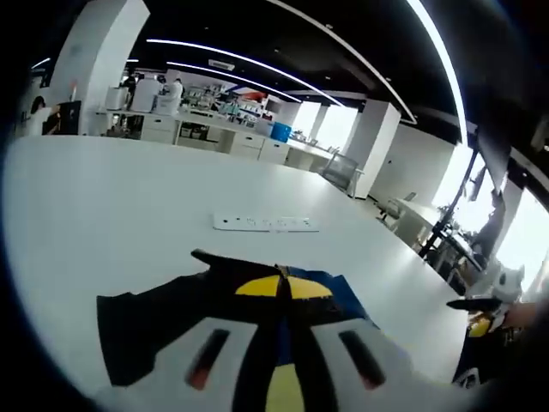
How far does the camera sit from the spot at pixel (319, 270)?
Close to 0.329 meters.

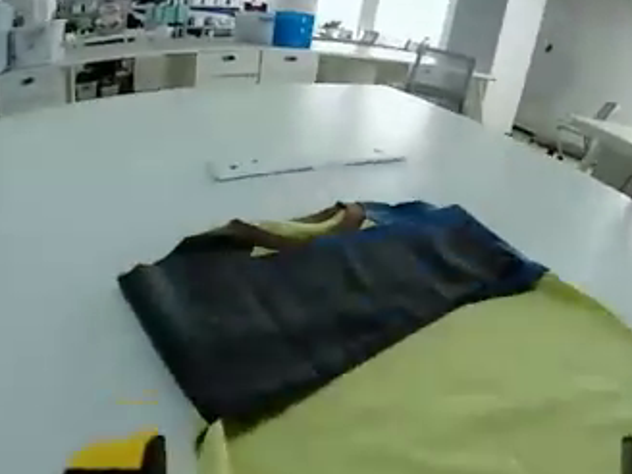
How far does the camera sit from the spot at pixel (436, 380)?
Close to 0.232 meters.

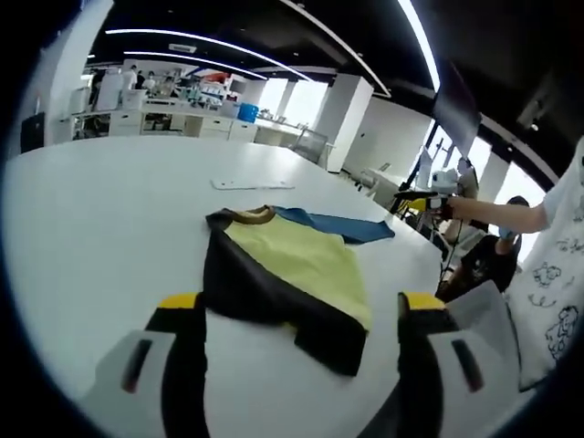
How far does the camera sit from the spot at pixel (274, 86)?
Close to 6.023 meters.

